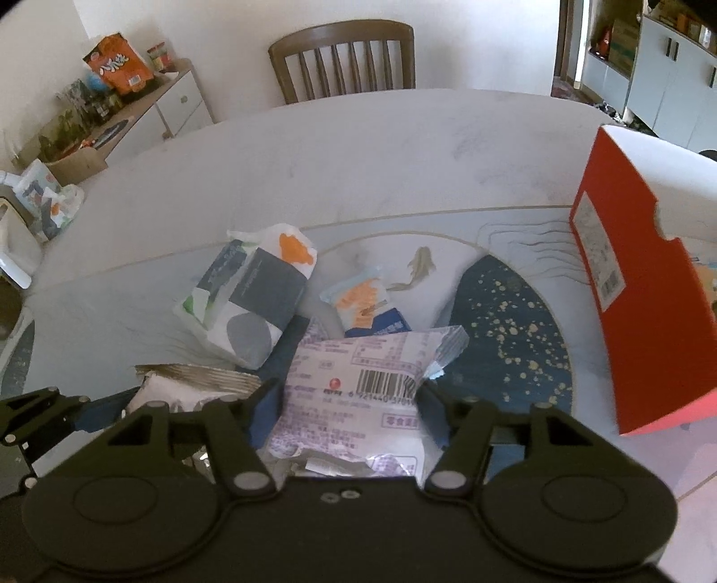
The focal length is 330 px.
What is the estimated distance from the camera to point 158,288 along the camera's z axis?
300 mm

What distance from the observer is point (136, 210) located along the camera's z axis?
0.392 metres

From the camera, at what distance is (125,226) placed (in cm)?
37.6

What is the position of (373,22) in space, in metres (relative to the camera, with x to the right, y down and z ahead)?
(0.066, -0.855, 0.733)

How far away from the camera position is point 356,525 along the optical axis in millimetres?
46

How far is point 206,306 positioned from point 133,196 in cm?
35.6

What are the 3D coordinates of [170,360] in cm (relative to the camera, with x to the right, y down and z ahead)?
(-15.3, 4.6, 25.2)

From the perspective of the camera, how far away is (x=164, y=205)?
380 mm

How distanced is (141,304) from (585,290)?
0.412m

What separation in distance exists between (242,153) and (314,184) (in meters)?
0.149

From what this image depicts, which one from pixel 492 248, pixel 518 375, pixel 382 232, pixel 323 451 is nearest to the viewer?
pixel 323 451

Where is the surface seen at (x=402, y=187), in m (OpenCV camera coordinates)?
(0.051, -0.118, 0.316)

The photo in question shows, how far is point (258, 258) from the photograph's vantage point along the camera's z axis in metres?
0.234

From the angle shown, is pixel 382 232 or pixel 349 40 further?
pixel 349 40

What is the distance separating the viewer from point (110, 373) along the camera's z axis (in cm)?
25.5

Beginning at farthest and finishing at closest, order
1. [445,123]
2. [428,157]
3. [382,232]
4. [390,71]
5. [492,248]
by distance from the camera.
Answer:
[390,71]
[445,123]
[428,157]
[382,232]
[492,248]

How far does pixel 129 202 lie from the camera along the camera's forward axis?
0.409 metres

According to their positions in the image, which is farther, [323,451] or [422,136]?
[422,136]

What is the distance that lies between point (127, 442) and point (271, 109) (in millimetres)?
545

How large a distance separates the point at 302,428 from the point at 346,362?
3.1cm

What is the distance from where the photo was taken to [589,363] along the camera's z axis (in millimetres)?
196

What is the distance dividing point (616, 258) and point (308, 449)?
23.8 centimetres

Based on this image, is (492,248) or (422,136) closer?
(492,248)
